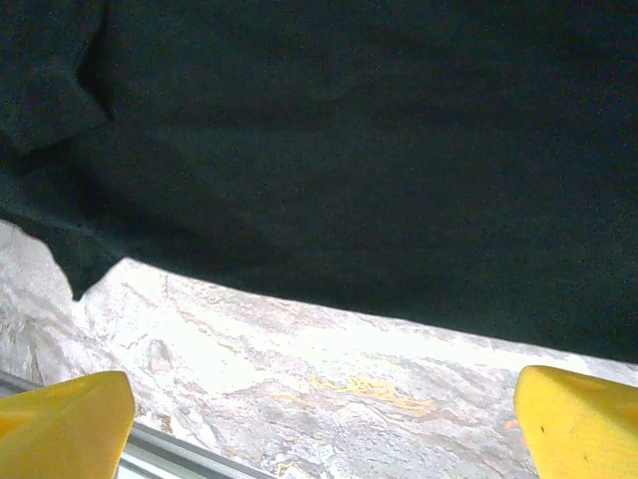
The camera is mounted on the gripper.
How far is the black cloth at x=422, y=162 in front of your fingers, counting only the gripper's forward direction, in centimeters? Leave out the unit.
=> 11.7
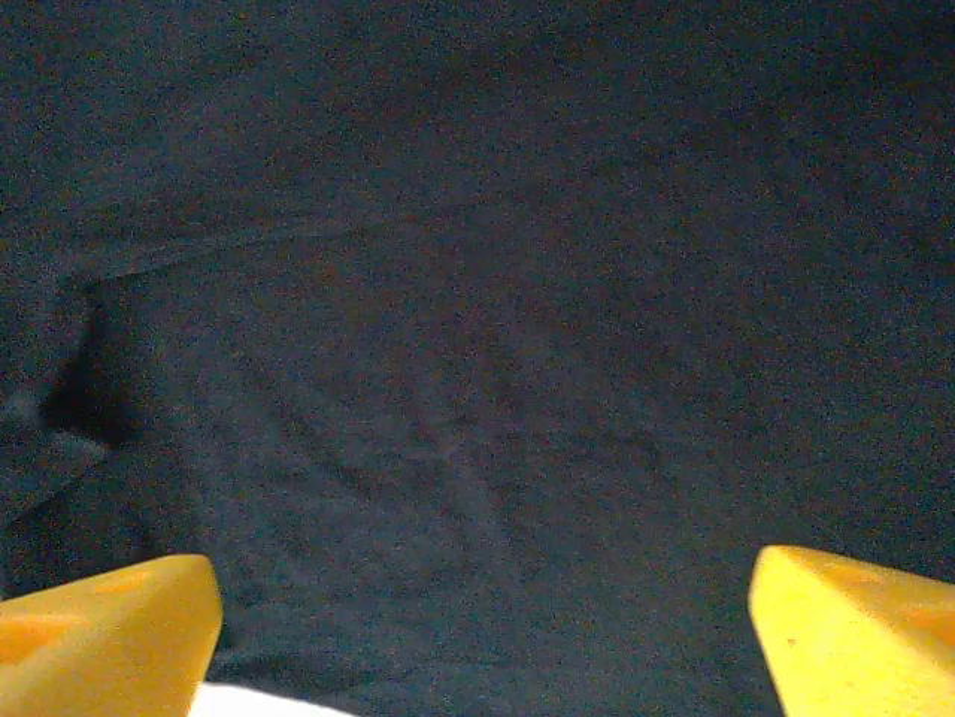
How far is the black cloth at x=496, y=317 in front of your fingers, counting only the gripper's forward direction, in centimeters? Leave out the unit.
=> 11.1
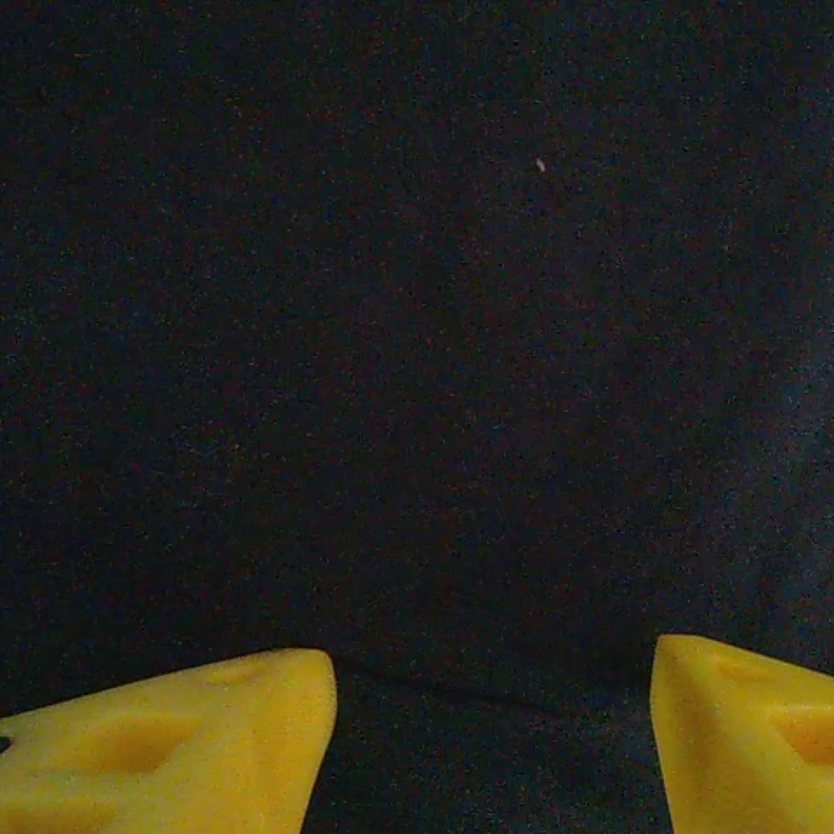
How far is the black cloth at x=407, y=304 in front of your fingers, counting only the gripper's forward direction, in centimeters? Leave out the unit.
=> 2.7
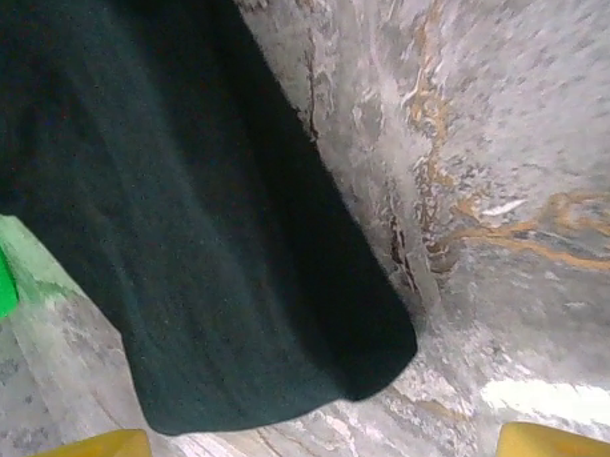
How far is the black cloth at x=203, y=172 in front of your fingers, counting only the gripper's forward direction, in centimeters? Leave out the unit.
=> 7.0
